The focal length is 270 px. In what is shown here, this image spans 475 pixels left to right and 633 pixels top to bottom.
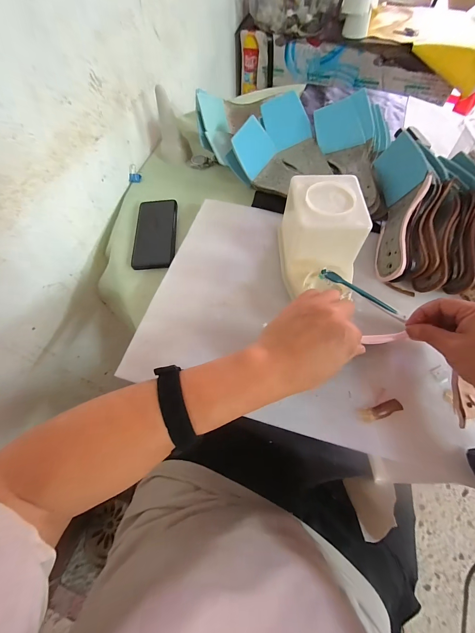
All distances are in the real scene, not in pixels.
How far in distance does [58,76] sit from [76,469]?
0.52 m

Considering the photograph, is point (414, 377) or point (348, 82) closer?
point (414, 377)

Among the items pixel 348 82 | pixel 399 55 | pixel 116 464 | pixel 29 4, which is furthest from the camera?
pixel 348 82

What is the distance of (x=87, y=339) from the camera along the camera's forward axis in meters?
0.61

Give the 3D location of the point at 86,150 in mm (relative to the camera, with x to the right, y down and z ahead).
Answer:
(-266, -292, 470)

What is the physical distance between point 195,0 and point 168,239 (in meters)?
0.62

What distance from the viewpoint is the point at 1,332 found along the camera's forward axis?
41.7 cm

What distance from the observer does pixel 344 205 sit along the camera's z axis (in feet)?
1.18

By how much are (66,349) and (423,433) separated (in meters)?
0.64

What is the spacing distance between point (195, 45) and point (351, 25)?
1.670 ft

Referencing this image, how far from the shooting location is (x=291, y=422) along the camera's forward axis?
1.113ft

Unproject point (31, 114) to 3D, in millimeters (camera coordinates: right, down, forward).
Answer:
(-286, -282, 372)

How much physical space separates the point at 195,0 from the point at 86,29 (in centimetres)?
40.4

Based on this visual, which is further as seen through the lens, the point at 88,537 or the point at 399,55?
the point at 88,537

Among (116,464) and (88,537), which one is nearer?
(116,464)

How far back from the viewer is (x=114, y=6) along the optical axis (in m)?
0.45

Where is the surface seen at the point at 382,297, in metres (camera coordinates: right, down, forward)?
(0.233, -0.030, 0.428)

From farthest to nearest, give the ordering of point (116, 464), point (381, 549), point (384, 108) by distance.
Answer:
1. point (384, 108)
2. point (381, 549)
3. point (116, 464)

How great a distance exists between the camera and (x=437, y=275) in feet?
1.30

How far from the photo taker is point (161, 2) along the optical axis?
540mm

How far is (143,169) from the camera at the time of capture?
2.010 ft

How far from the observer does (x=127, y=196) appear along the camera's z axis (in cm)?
57.1

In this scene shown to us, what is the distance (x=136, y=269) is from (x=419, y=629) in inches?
47.64
